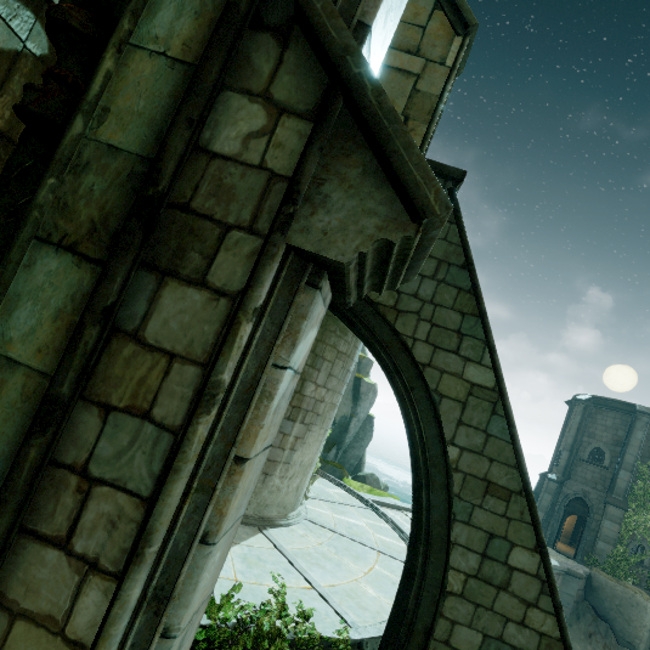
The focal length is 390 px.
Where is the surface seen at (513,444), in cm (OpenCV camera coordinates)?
(253, 161, 511)

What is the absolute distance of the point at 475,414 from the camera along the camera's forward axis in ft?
17.2

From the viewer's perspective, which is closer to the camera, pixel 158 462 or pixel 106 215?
pixel 158 462

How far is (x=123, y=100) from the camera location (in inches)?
69.7

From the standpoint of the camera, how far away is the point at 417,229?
5.32 feet

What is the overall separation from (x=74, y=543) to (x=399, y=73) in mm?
7037

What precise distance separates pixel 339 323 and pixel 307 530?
19.8 feet

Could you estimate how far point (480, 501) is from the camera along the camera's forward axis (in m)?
5.01

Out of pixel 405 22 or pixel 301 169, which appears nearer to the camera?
pixel 301 169

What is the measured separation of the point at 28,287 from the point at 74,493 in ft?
2.85

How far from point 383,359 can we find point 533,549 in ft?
10.4

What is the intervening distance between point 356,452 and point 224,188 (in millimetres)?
23263

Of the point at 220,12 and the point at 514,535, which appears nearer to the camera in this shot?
the point at 220,12

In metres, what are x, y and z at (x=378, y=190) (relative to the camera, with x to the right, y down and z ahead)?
(0.22, -0.56, 1.67)

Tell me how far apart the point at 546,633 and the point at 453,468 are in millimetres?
2291

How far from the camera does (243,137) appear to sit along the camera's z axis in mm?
1764

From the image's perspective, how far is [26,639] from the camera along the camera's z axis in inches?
56.5

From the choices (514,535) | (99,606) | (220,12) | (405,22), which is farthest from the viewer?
(405,22)

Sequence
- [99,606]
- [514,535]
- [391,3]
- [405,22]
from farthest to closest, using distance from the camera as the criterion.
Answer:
[405,22] → [514,535] → [391,3] → [99,606]

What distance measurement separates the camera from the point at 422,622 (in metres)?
4.84

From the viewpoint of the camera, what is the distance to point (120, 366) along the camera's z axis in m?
1.61

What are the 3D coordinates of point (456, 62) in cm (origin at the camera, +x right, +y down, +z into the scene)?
(200, -397, 619)

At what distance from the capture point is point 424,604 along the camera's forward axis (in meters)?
4.88
